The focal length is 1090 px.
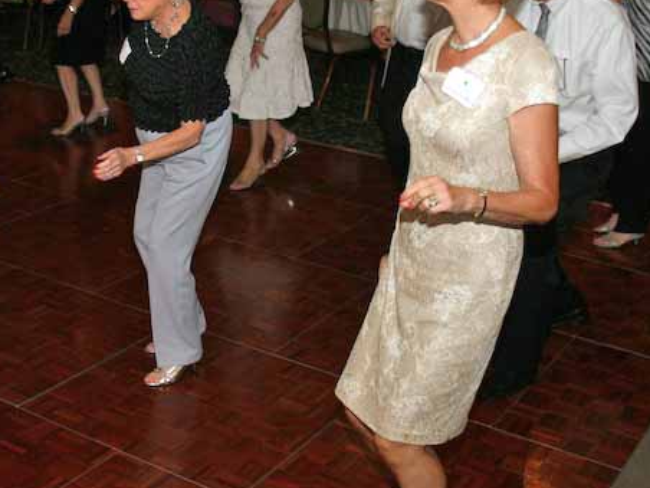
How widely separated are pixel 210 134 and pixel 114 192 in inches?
91.5

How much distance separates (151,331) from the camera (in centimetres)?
391

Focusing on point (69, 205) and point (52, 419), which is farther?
point (69, 205)

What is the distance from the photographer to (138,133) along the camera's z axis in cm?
335

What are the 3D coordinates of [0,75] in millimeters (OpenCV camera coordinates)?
(-2296, -1192, 7553)

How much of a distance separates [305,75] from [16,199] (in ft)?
5.27

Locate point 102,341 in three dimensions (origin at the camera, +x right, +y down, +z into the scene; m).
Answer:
(-0.80, 0.35, 3.90)

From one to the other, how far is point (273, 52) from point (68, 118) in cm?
164

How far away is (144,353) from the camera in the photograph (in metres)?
3.85

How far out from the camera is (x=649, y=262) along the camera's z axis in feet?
16.6

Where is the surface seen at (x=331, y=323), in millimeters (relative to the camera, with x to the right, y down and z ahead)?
(23, 303, 4202)

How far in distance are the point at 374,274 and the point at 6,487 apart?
2083mm

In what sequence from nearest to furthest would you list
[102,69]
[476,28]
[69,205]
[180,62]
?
1. [476,28]
2. [180,62]
3. [69,205]
4. [102,69]

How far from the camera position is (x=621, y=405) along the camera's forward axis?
12.3ft

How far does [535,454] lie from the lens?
341cm

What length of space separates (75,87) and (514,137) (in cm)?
468

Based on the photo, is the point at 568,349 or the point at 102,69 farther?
the point at 102,69

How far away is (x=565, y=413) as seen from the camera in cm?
367

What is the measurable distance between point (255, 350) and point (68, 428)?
829 millimetres

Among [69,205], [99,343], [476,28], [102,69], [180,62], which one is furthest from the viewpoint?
[102,69]

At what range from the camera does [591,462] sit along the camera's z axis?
340 centimetres

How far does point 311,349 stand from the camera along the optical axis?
13.1ft

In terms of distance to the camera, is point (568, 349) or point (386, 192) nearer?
point (568, 349)
